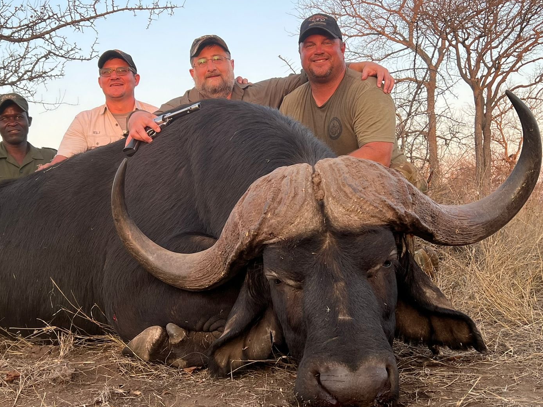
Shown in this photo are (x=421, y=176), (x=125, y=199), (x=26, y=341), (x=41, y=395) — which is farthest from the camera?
(x=421, y=176)

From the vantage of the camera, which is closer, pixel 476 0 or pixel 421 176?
pixel 421 176

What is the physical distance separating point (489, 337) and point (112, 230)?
2.58m

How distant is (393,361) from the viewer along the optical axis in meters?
2.48

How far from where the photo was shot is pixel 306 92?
228 inches

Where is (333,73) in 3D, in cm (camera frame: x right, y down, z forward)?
(57, -120, 550)

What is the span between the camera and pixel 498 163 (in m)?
18.2

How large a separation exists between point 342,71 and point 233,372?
11.0 feet

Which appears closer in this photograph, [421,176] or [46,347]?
[46,347]

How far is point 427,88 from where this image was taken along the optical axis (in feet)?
56.1

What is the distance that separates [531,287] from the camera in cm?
481

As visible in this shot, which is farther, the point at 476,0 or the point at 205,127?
the point at 476,0

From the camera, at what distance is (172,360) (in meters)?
3.41

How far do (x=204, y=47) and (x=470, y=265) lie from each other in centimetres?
353

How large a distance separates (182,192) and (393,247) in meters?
1.56

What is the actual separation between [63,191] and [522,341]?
338 cm

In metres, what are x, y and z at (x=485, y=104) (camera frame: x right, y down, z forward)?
(6.80, -3.15, 19.04)

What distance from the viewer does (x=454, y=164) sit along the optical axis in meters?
10.7

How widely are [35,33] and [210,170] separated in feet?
24.8

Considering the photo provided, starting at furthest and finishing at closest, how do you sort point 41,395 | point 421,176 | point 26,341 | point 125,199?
point 421,176
point 26,341
point 125,199
point 41,395

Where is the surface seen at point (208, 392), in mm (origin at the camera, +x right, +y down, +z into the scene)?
(-323, 963, 2986)

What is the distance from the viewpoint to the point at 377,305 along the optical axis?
2.64 metres

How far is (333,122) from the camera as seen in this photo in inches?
214
